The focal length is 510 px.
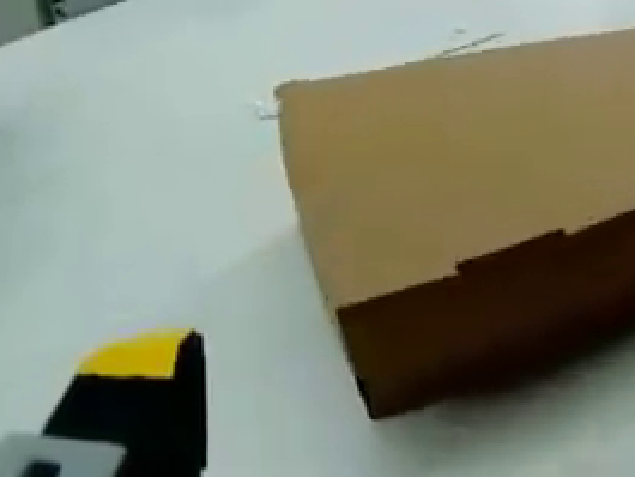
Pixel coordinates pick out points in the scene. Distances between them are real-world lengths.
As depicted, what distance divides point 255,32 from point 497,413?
54.0 cm

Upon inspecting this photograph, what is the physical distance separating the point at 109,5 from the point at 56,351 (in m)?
0.840

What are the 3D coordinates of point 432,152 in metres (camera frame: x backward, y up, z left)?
(-0.206, 0.036, -0.049)

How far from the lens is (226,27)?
627 mm

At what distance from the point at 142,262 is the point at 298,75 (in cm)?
26.3

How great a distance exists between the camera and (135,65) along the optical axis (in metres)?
0.574

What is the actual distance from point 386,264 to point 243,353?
0.127 m

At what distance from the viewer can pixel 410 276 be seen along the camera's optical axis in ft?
0.524

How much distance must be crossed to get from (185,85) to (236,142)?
14.6cm

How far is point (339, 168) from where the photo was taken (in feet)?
0.685

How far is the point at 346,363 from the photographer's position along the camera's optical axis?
24.8 centimetres

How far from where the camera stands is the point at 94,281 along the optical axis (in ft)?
1.028

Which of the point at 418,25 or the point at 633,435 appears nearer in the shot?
the point at 633,435

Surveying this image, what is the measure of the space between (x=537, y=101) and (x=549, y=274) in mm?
97

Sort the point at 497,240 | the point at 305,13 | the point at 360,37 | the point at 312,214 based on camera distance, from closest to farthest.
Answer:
the point at 497,240 → the point at 312,214 → the point at 360,37 → the point at 305,13

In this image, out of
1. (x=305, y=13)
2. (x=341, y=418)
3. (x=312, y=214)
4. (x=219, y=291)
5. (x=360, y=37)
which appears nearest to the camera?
(x=312, y=214)

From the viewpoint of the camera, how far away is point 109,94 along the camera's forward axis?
0.519m

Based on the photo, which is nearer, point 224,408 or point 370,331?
point 370,331

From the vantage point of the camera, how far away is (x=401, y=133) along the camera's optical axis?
22.0 cm

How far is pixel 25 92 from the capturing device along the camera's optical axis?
1.880 ft

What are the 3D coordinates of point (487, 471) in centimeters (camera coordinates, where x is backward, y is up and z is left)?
(-19.4, -10.4, -6.5)

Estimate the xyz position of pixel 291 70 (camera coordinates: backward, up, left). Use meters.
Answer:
(-0.497, 0.169, 0.030)
